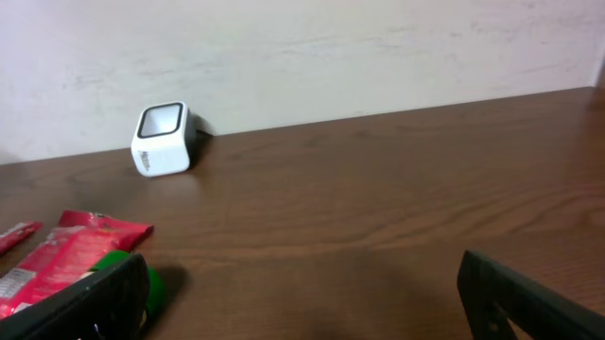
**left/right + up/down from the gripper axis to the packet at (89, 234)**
Left 23.7 cm / down 13.8 cm

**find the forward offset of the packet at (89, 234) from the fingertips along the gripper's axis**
Approx. 20.6 cm

